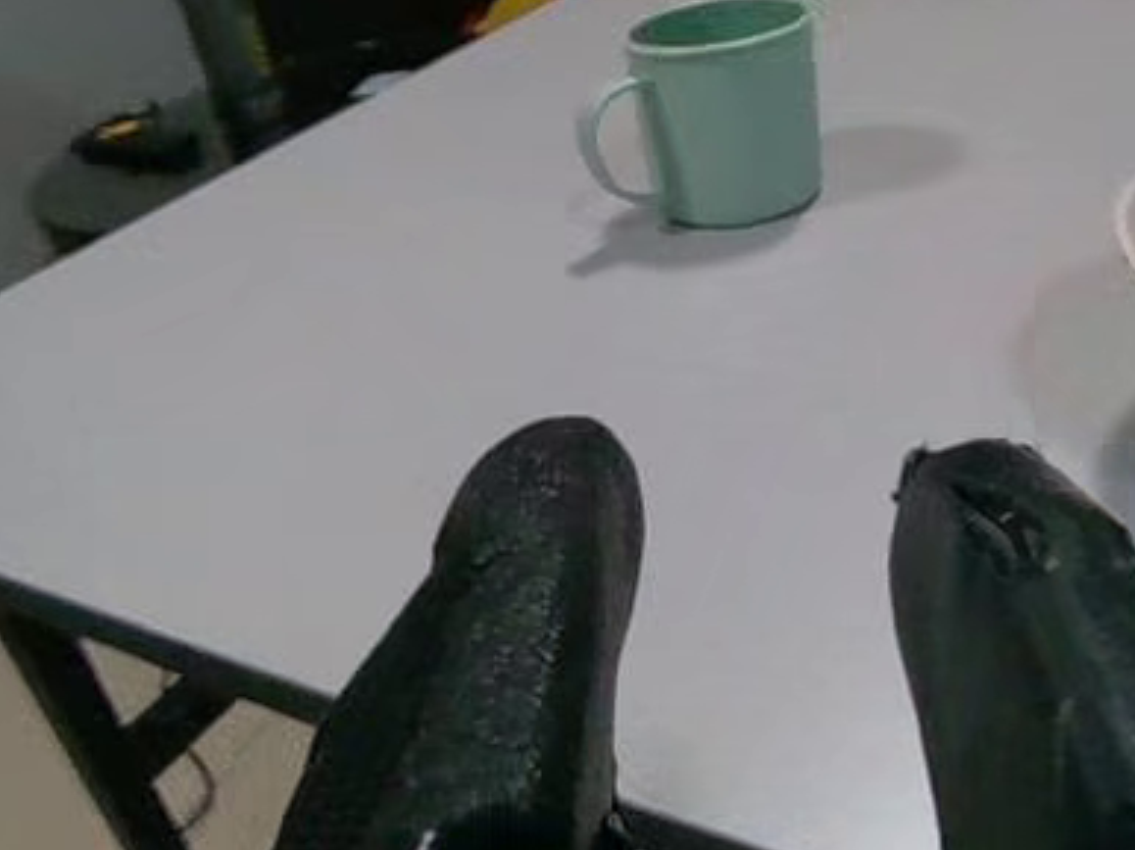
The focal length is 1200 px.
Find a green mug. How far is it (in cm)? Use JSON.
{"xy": [721, 80], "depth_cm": 46.2}
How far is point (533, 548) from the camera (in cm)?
7.3
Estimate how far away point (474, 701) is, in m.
0.063
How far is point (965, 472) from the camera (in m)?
0.088
